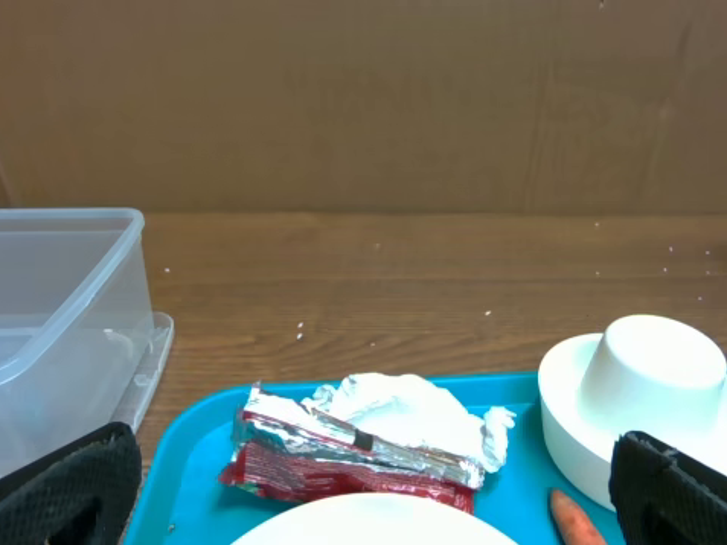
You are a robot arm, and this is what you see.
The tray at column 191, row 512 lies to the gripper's left.
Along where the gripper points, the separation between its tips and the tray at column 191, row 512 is 11 cm.
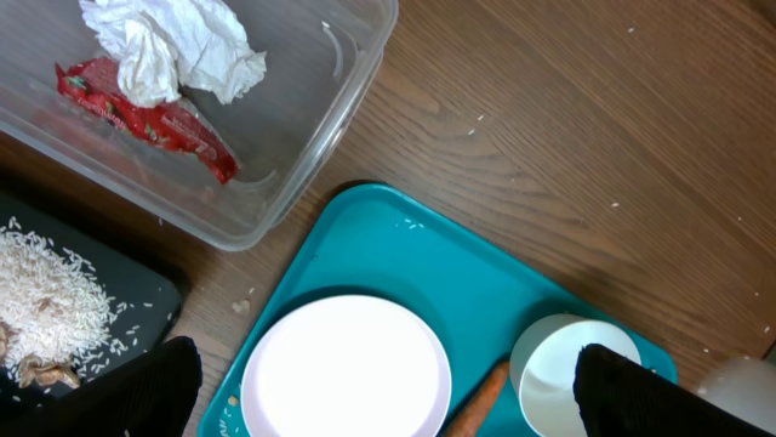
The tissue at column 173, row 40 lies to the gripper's left.
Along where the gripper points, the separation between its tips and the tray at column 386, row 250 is 24 cm.
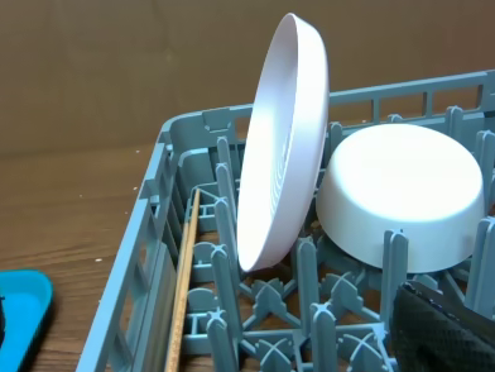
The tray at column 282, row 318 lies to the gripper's right.
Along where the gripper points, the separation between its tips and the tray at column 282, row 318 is 14 cm.
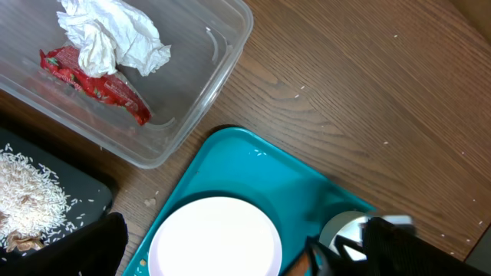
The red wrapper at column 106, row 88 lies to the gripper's left.
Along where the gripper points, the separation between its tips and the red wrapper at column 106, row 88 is 21 cm.
